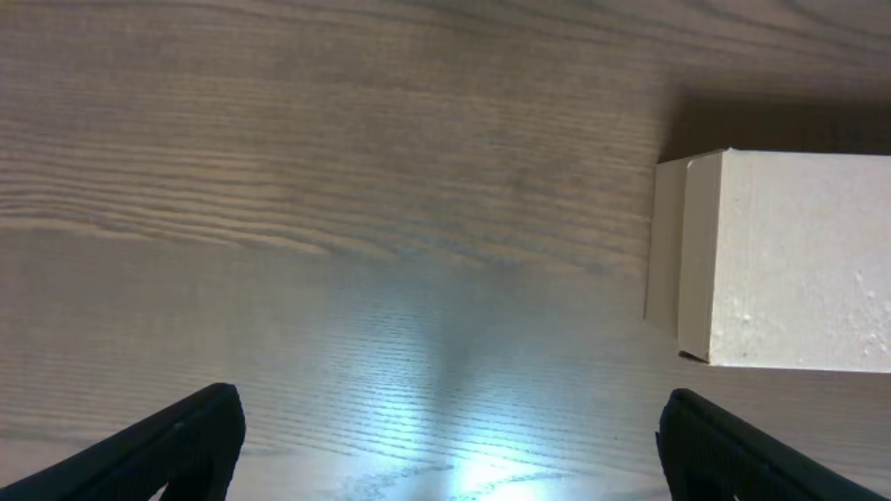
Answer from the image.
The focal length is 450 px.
- side shift to align with the container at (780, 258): Right by 20.6 centimetres.
- forward gap from fingertips along the gripper's pointing direction to the container: 17.8 centimetres.
